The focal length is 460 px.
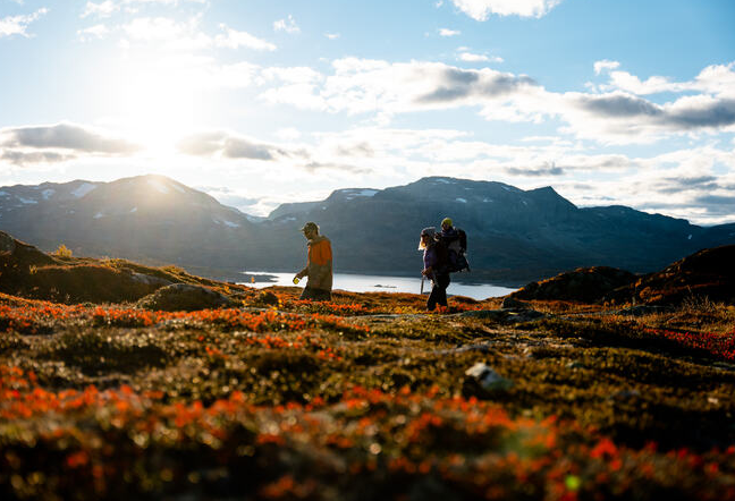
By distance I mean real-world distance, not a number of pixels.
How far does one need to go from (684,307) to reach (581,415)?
23.0m

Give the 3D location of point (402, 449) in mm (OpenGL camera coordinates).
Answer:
(406, -2339, -5360)

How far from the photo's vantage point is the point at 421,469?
4.75 m

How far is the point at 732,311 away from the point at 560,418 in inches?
869

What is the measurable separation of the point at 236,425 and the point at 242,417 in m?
0.25

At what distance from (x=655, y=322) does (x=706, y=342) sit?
687 cm

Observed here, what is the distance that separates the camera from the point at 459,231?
23717mm

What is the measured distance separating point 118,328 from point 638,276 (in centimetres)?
5460

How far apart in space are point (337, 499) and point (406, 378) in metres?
5.19

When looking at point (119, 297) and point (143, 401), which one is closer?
point (143, 401)

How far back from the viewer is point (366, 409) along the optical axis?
671 cm

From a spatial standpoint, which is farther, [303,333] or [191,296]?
[191,296]

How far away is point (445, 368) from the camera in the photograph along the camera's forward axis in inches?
403

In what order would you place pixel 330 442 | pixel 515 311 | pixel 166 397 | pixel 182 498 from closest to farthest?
pixel 182 498 → pixel 330 442 → pixel 166 397 → pixel 515 311

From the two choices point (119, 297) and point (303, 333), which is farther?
point (119, 297)

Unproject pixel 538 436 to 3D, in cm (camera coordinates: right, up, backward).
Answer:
(207, -227, -554)

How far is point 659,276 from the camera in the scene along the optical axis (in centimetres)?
4482

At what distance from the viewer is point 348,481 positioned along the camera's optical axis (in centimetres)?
464

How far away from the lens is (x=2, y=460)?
4.75 m

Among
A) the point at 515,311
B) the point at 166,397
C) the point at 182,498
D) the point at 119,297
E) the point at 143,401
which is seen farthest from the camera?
the point at 119,297

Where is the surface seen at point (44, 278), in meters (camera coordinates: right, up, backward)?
(-20.87, -1.82, -29.52)

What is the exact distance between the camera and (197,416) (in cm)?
579

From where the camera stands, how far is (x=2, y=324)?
42.9 ft
